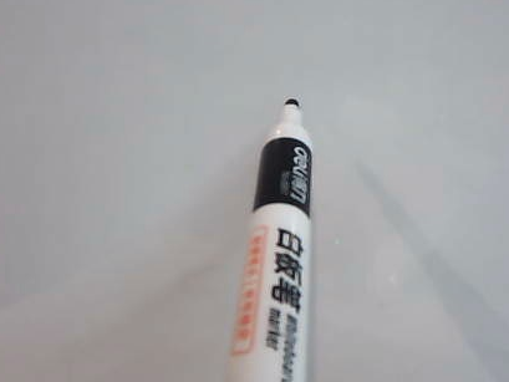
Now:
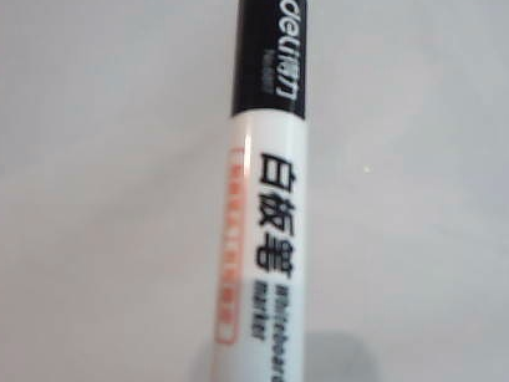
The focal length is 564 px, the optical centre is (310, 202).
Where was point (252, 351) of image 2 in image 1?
moved
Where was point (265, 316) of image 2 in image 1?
moved
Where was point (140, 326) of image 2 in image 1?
out of view
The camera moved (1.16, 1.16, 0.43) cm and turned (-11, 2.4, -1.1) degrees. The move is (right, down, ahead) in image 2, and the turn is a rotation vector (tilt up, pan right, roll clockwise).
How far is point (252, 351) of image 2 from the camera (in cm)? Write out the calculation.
In image 1: it moved, so can't triangulate
Estimated depth ≈ 9.0 cm
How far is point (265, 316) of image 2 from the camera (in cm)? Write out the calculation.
In image 1: it moved, so can't triangulate
Estimated depth ≈ 9.2 cm
